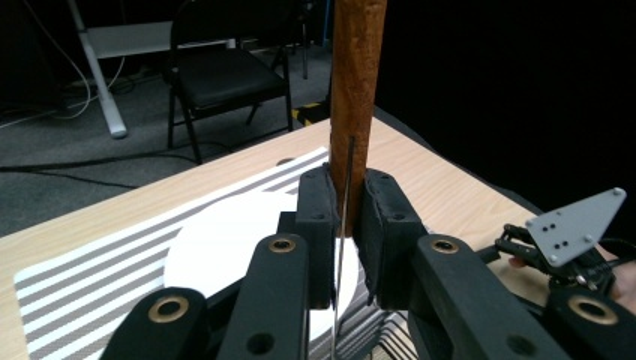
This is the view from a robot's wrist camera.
**Question:** Going by depth from the camera, is the surface at (174, 257) the nearer one relative to the surface at (147, 38)?
**Answer:** Yep.

**Question:** Going by depth from the camera, is the surface at (537, 297) the nearer one relative to the surface at (50, 317)?
**Answer:** Nope.

**Question:** Going by depth from the camera, is the surface at (83, 306) the nearer one relative to the surface at (5, 224)?
**Answer:** Yep.

**Question:** What distance separates the surface at (50, 317) from the surface at (537, 297)? Report lengths in cm. Leave out the unit.
**Answer:** 54.0

